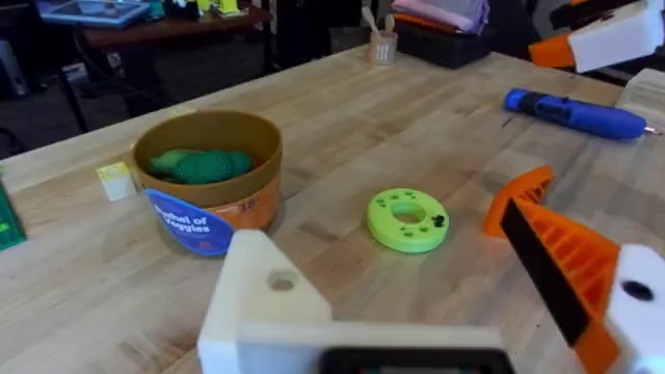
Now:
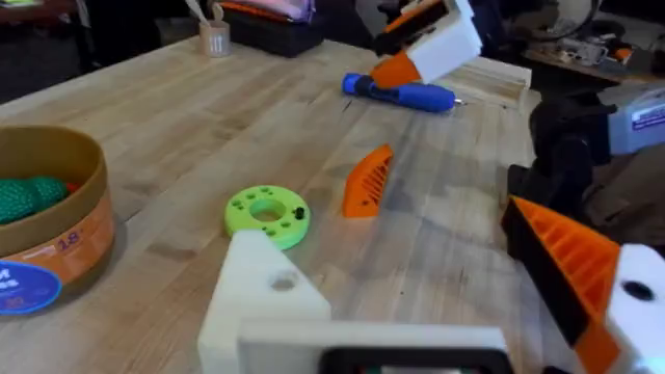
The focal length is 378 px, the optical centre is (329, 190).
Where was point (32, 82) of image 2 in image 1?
[227, 78]
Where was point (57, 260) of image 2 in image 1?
[237, 218]
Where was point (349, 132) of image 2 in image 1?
[505, 149]
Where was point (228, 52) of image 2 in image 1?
[392, 60]
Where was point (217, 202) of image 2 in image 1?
[363, 196]
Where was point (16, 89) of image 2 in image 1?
[215, 83]
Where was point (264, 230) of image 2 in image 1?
[402, 229]
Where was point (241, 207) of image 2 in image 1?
[384, 205]
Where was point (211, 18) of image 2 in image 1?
[382, 28]
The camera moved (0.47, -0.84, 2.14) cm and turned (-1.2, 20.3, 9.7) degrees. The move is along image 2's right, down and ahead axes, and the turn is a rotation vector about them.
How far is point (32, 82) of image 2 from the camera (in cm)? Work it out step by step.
Match in image 1: (227, 78)
Lens distortion: small
With the camera's turn undone = (227, 78) rotated by (1.2, -20.3, -9.7) degrees = (36, 82)
Parallax in x = 36 - 32 = 4 px, too small to triangulate
Depth ≈ 221.3 cm
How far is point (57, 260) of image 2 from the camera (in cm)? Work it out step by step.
Match in image 1: (237, 218)
Lens distortion: small
With the camera's turn undone = (237, 218) rotated by (1.2, -20.3, -9.7) degrees = (82, 244)
Parallax in x = 82 - 57 = 25 px
Pixels from centre = 82 - 329 = -247 px
Depth = (focal length * move right - pixels from centre * move ahead) / parallax = (378 * 0.47 - (-247) * 2.14) / 25 = (177.66 - (-528.58)) / 25 = 706.24 / 25 = 28.2 cm
